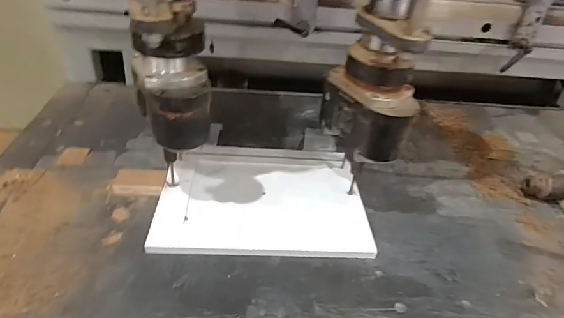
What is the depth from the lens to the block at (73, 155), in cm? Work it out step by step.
Edges: (56, 164), (90, 149)
Physical size parallel to the image plane ≈ 5.8 cm
Size in pixels = √((90 - 56)² + (164 - 149)²) = 37 px
Focal length ≈ 380 px
Depth = focal length · physical size / size in pixels = 380 · 5.8 / 37 = 59.6 cm
